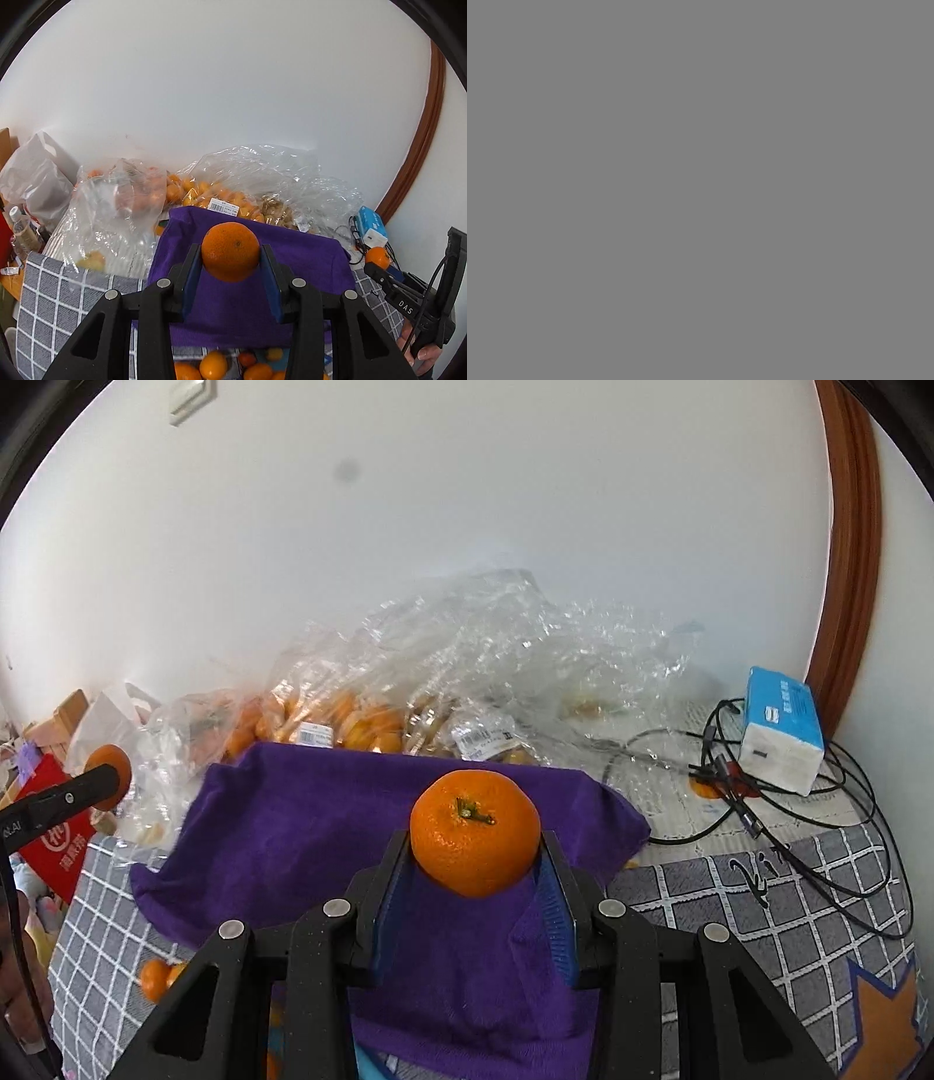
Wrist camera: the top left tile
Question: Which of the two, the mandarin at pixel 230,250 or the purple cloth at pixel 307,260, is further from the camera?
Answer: That would be the purple cloth.

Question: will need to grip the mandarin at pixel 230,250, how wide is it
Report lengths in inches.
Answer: I'd estimate 1.5 inches.

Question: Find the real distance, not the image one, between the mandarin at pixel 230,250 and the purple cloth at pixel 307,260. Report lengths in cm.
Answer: Roughly 27.8 centimetres.

